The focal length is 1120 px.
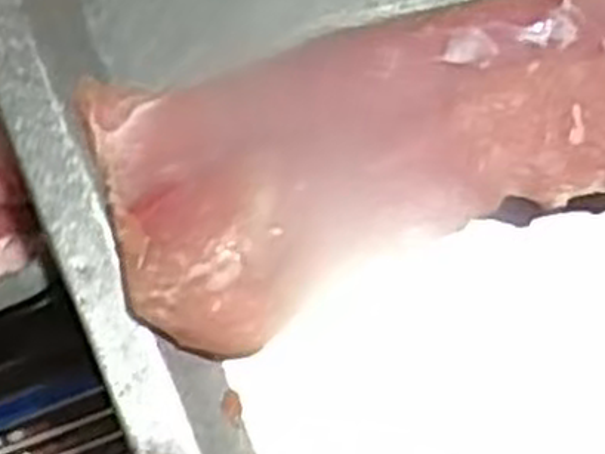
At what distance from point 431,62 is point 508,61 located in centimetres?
3.3

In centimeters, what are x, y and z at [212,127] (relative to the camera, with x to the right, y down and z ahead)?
(-4.0, -4.3, 50.4)

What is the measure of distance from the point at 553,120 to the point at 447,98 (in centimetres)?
4.7

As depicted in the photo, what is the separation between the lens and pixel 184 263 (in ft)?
1.536

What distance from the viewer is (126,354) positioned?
49.2 centimetres

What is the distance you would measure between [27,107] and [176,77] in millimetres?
70

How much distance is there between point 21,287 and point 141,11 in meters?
0.164

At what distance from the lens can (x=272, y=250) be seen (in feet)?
1.554

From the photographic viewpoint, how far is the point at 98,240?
1.654 ft

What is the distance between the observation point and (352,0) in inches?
21.28

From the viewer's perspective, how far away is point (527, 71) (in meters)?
0.484

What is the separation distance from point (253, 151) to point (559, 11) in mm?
144

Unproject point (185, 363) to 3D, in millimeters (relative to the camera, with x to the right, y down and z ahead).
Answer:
(-52, 61, 496)

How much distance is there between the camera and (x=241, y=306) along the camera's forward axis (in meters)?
0.474

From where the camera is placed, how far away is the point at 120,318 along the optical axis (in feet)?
1.624

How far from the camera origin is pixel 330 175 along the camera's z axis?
0.479 m

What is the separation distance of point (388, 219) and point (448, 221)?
0.090 feet

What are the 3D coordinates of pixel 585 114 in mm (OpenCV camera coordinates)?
(121, -48, 484)
